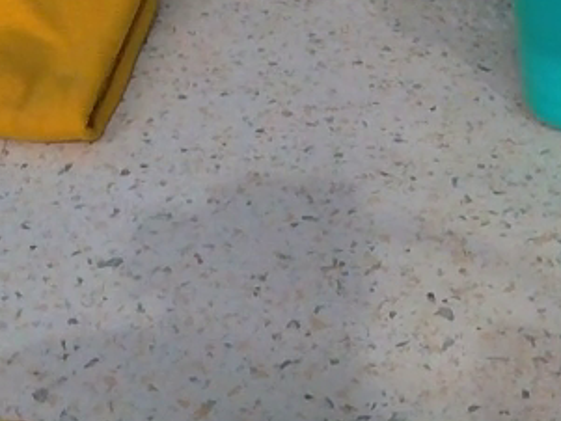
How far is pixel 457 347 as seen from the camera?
198 mm

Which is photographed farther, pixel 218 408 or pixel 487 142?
pixel 487 142

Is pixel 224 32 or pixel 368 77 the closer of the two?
pixel 368 77

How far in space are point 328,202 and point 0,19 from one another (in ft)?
0.492

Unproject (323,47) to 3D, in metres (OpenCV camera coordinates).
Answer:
(0.018, -0.066, 0.296)

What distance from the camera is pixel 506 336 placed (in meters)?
0.199

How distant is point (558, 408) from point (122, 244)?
0.447 feet

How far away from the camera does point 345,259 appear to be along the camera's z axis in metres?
0.222

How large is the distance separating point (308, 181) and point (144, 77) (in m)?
0.086

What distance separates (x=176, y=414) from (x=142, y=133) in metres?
0.111

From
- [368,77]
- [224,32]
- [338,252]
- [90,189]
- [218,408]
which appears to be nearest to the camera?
[218,408]

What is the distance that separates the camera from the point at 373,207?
23.5cm

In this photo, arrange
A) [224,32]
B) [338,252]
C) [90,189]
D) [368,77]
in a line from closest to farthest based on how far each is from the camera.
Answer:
1. [338,252]
2. [90,189]
3. [368,77]
4. [224,32]

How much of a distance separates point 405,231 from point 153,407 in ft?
0.293

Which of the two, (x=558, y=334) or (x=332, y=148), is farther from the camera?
(x=332, y=148)

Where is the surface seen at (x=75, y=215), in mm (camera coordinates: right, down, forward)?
(-64, 1, 243)

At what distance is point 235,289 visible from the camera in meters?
0.218

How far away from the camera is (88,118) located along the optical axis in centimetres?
25.9

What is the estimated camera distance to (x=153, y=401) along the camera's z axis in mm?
196

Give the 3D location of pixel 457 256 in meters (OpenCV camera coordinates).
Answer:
(0.054, 0.014, 0.219)

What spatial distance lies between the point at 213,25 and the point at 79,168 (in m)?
0.091

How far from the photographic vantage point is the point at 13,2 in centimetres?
29.5

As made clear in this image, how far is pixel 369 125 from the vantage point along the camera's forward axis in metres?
0.261
